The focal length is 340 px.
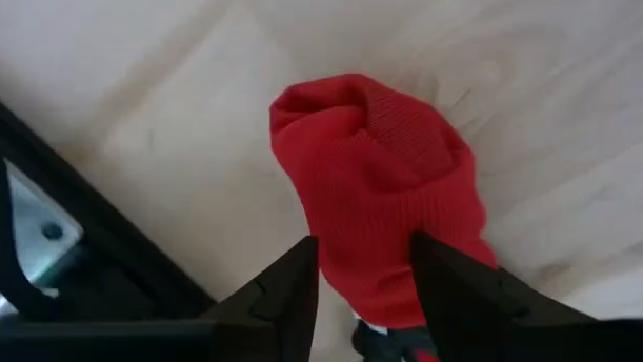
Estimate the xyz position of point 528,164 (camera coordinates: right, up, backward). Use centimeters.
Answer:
(9.3, 0.7, -15.0)

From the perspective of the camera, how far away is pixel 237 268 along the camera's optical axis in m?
0.19

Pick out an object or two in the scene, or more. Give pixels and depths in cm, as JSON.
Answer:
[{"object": "red-and-black glove", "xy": [380, 194], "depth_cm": 10.4}]

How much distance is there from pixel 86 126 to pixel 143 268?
2.86 inches

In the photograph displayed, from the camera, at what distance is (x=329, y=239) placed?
11.1 cm

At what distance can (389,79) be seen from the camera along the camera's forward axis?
0.465 feet

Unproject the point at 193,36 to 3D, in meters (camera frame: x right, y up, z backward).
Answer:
(-0.053, 0.060, -0.143)

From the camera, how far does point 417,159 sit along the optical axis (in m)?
0.10

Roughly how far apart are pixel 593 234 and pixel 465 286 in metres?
0.14

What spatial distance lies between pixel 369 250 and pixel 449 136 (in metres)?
0.05

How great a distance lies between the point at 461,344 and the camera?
7.3cm

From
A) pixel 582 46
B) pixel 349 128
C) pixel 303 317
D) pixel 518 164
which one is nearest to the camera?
pixel 303 317

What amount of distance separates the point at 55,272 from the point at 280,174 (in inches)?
4.18

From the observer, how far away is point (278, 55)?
143 millimetres

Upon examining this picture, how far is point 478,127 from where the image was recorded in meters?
0.15

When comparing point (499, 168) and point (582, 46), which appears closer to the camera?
point (582, 46)

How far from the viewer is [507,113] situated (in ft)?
0.47

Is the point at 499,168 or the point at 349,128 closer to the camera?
the point at 349,128
